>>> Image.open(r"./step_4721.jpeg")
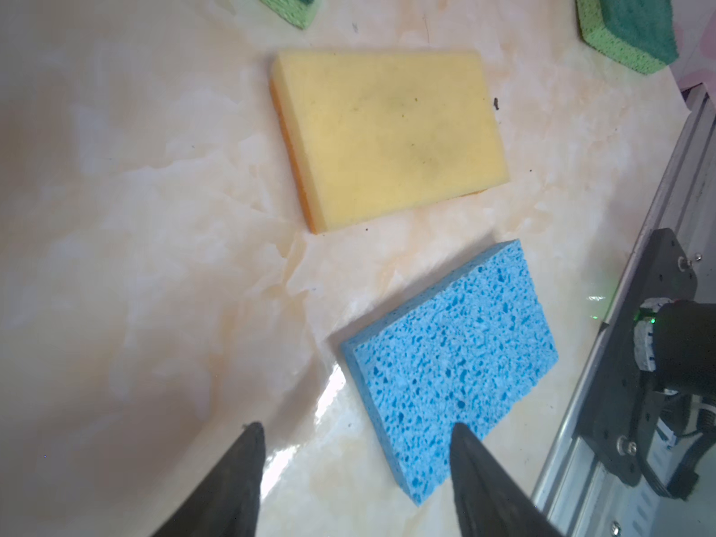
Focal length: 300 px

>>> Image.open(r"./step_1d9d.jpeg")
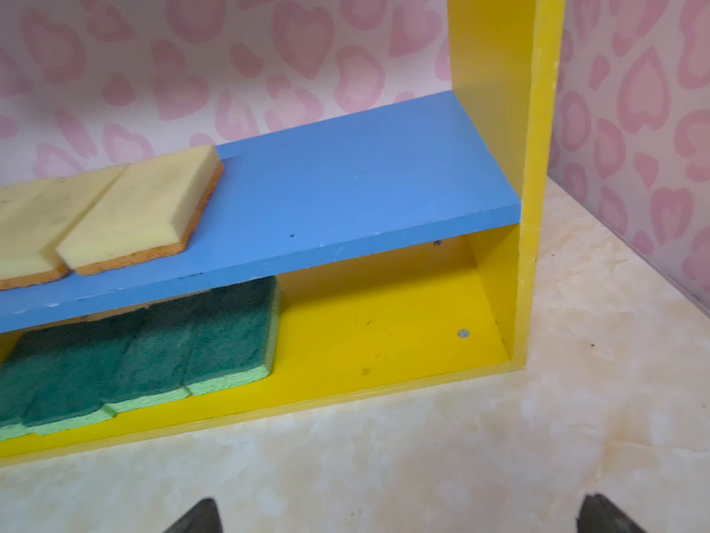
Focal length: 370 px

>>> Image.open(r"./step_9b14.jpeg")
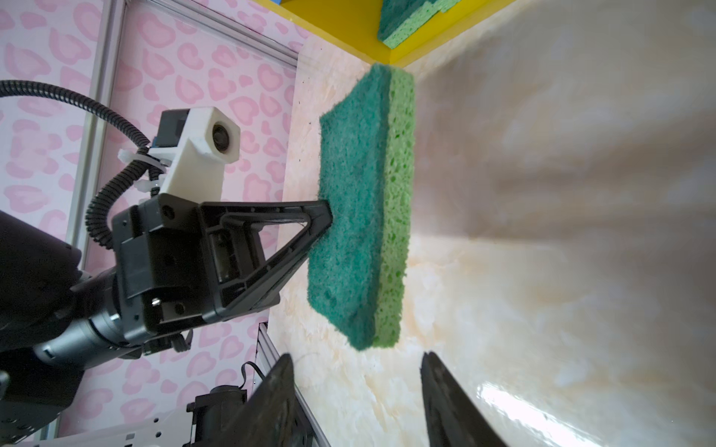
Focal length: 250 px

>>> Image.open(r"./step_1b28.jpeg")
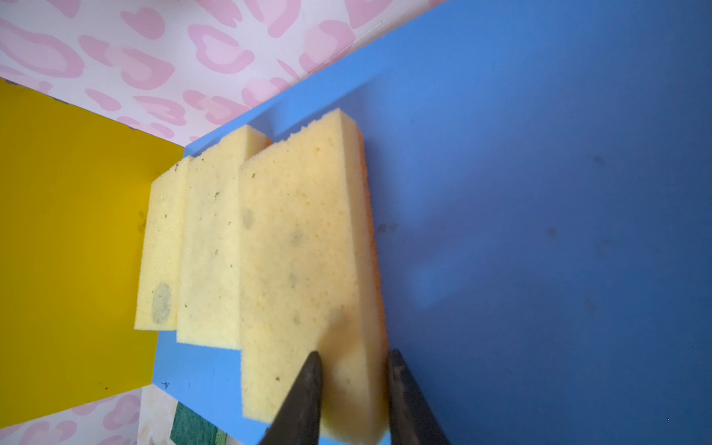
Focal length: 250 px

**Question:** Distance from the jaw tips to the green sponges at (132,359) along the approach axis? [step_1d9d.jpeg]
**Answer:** roughly 22.6 cm

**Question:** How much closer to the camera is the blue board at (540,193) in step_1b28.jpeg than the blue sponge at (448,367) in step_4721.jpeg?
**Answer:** 7.0 cm

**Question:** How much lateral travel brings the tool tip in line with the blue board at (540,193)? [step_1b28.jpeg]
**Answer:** right: 6.1 cm

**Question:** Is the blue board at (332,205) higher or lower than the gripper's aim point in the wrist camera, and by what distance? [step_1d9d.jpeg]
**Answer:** up: 3.7 cm

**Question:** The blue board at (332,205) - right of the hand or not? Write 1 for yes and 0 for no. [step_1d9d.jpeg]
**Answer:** 0

